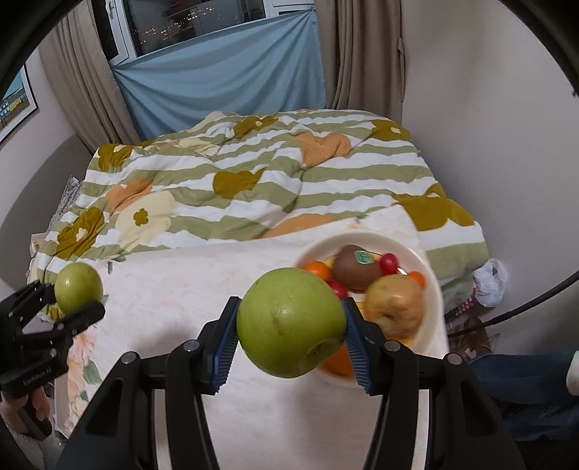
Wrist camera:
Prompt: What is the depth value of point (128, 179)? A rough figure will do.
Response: 73 centimeters

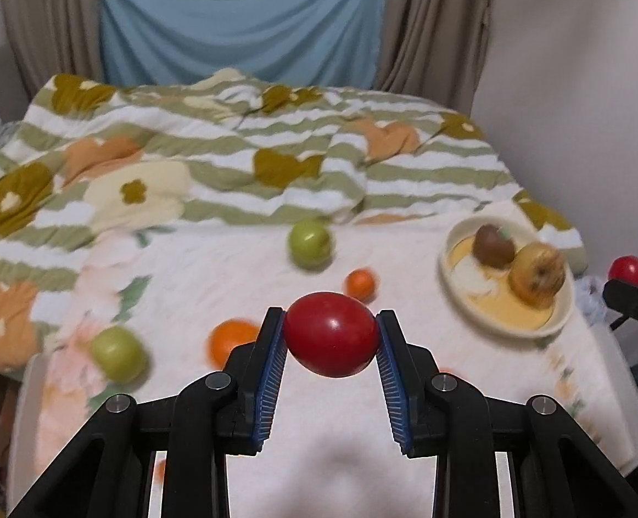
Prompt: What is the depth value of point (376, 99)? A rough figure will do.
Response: 119 centimeters

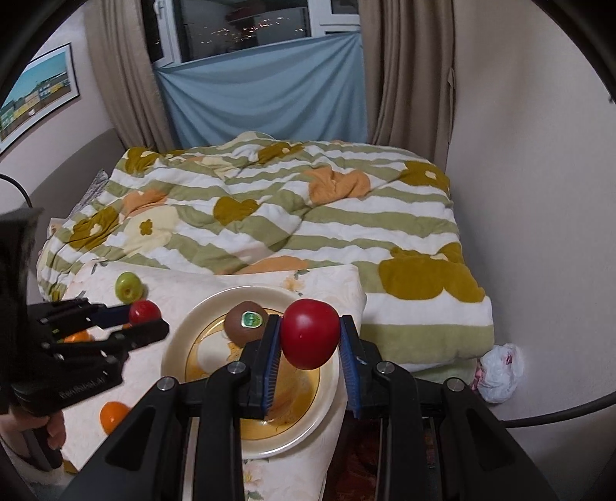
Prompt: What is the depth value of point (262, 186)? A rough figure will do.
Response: 84 centimeters

